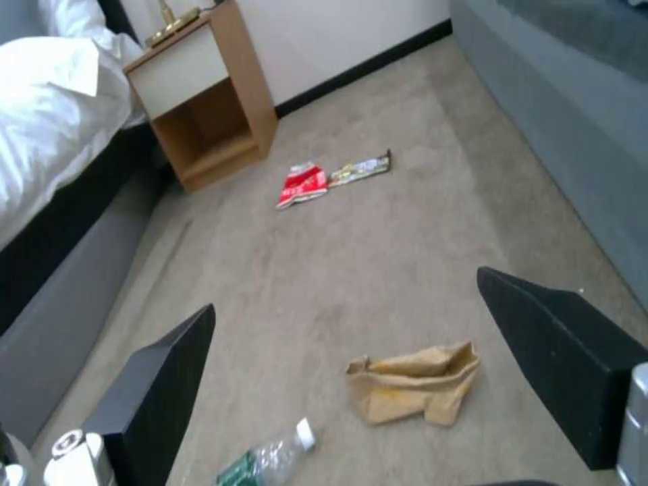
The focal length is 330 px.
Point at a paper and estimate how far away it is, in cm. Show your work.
Pixel: (412, 385)
Edge pixels: (353, 399), (473, 380)
Size in pixels = √((473 - 353)² + (399 - 380)²) = 121 px
Real size ≈ 16.6 cm
Depth = focal length × real size / size in pixels = 330 × 16.6 / 121 = 45.3 cm
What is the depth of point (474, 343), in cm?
50.4
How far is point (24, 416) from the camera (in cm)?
77.4
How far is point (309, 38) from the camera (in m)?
1.42
